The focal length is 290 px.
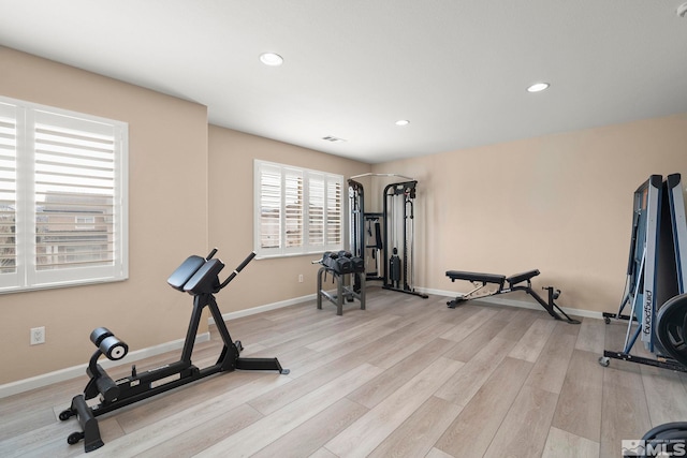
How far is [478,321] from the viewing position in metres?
3.69

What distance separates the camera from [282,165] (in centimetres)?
439

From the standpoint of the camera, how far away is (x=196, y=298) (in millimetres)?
2238

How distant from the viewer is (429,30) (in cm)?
188

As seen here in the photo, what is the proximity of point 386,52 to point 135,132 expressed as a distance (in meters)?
2.26

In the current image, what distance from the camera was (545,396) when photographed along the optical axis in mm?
2047

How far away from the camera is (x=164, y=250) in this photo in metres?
2.81

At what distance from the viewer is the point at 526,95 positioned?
2826 mm

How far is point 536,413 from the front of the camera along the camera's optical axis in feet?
6.10

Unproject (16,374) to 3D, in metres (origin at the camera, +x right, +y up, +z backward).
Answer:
(-2.35, -1.05, -2.12)

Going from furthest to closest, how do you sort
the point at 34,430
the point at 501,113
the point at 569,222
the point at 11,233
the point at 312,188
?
the point at 312,188, the point at 569,222, the point at 501,113, the point at 11,233, the point at 34,430

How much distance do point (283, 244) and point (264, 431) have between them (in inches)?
114

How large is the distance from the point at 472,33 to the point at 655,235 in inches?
88.2

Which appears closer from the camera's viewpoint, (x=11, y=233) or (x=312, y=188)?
(x=11, y=233)

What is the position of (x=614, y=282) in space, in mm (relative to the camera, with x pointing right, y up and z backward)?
(3341, -662, -3629)

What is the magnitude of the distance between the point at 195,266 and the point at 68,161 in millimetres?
1324

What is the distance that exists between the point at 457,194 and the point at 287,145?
2.86 m

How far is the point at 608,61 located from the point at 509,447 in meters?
2.75

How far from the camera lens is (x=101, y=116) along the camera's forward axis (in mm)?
2451

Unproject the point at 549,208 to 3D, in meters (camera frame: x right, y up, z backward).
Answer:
(2.83, 0.28, -4.05)

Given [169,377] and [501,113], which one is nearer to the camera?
[169,377]

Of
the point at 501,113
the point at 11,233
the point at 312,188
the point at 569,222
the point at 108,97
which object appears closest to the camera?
the point at 11,233

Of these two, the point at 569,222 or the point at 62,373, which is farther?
the point at 569,222
